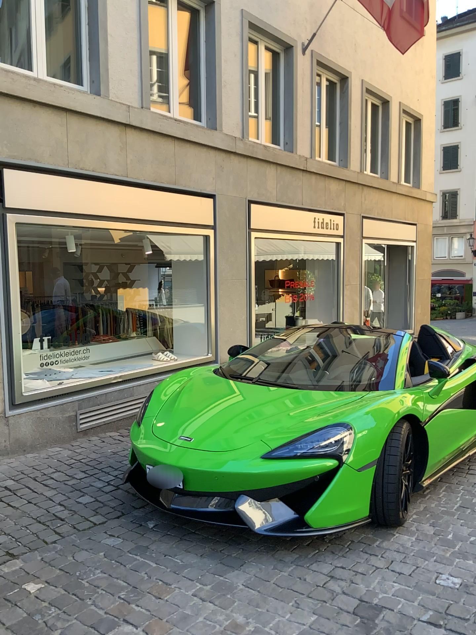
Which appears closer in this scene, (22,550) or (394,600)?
(394,600)

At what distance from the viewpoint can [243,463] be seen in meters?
2.82

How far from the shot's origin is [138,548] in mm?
2904

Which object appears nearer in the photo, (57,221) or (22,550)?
(22,550)

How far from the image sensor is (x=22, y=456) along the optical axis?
14.1ft

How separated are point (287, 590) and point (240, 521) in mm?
470

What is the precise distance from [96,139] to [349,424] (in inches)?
133

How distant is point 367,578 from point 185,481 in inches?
41.4

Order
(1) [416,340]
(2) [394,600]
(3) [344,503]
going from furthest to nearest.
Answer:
(1) [416,340] > (3) [344,503] > (2) [394,600]

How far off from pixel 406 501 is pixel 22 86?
4.25 meters

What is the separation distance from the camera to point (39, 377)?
4.65 metres

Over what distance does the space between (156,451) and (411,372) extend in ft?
7.84

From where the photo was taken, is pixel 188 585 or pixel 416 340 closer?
pixel 188 585

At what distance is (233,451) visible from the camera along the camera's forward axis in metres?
2.92

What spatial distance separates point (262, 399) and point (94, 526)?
4.20 feet

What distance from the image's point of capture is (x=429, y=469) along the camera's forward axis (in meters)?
3.75

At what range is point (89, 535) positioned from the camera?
10.1 feet

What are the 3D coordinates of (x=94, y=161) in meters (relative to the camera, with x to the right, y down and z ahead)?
(-1.28, -1.34, 4.73)

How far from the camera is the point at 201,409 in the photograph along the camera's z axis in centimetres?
340

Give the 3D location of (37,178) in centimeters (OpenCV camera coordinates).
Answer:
(-165, -109, 436)

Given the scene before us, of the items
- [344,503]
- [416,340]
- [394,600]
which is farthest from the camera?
[416,340]

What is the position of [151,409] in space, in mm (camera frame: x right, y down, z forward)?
(-602, 693, 3697)

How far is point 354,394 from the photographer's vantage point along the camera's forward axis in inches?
134
